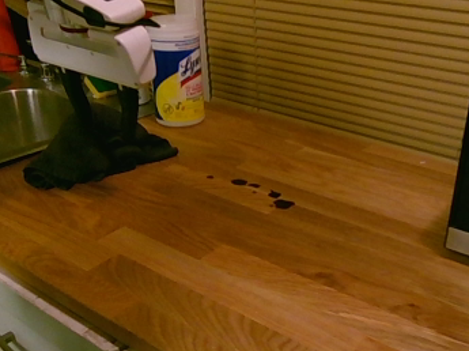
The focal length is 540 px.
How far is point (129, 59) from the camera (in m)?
0.670
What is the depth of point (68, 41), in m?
0.721
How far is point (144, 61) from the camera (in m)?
0.685
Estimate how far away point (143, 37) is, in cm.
67.7
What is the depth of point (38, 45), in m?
0.753
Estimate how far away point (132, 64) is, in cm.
67.4
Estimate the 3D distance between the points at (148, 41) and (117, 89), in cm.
8.6
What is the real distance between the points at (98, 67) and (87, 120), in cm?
12.2
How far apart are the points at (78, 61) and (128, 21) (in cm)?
11.9
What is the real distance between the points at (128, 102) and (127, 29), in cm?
10.6
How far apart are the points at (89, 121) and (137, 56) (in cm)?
19.0
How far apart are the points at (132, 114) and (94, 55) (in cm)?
9.3
